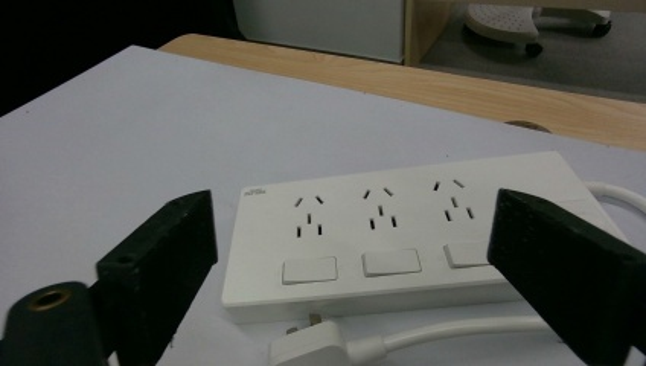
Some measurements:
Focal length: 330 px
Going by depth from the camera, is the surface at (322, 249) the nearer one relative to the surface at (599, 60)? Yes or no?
Yes
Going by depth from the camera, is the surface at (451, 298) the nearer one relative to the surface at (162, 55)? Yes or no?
Yes
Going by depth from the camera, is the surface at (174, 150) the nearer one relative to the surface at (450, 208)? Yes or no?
No
